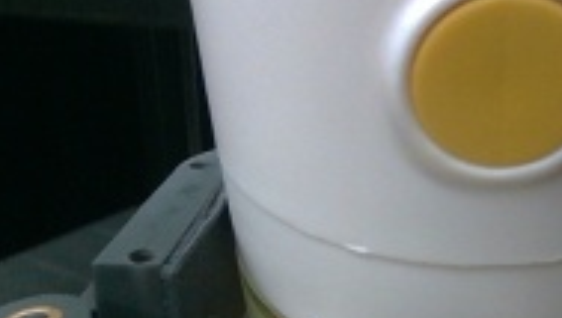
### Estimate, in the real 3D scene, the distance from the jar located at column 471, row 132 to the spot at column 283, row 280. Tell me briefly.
Around 2.8 cm.

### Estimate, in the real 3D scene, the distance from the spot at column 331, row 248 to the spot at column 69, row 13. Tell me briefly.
Around 18.8 cm.

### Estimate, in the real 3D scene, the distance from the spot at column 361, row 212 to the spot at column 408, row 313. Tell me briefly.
Around 1.2 cm.

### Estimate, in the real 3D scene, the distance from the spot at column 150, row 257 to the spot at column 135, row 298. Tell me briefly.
Around 0.5 cm.

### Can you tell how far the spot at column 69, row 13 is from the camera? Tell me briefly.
Somewhere near 22.7 cm.

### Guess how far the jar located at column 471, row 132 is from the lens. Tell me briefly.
5.4 cm from the camera.

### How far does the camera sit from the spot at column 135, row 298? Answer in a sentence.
The depth is 7.6 cm.

